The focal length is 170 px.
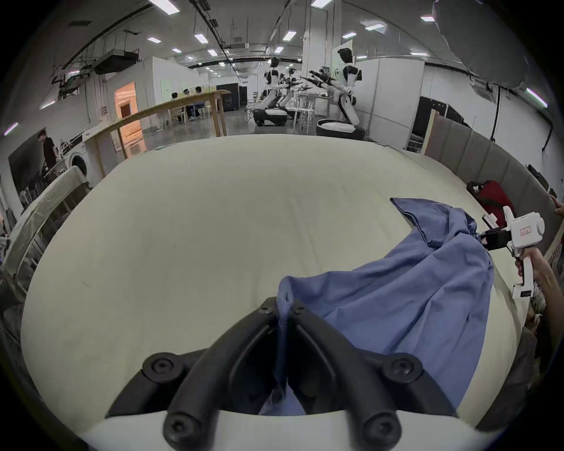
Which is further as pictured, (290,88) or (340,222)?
(290,88)

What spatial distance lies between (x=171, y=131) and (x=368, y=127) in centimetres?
539.9

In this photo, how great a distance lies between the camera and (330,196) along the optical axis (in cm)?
32.9

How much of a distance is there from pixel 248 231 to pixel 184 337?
16.8cm

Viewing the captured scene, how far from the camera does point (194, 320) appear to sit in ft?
0.479

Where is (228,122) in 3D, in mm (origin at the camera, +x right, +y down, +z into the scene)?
(-1464, -2848, 3881)

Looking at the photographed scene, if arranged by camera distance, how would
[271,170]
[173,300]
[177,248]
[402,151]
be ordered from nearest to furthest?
[173,300], [177,248], [271,170], [402,151]

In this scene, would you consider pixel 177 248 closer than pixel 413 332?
No

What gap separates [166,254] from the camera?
20.7 centimetres

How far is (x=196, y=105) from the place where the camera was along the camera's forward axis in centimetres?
427.2

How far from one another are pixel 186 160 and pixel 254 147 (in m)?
0.251

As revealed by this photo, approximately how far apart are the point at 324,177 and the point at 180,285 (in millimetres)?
373

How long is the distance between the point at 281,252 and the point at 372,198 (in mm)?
250

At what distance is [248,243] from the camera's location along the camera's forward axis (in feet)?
0.759

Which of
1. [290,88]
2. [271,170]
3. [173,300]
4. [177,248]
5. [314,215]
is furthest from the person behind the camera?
[290,88]

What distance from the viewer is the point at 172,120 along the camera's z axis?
436.9 centimetres

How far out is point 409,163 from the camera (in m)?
0.619

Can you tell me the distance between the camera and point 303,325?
3.10 inches

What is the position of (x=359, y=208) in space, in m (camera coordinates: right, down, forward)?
(0.151, -0.035, 0.304)

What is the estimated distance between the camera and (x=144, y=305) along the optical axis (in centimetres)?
14.7

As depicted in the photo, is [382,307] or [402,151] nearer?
[382,307]

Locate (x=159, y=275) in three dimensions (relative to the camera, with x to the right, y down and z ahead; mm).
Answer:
(-166, 68, 181)

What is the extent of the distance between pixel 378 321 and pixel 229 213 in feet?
0.870
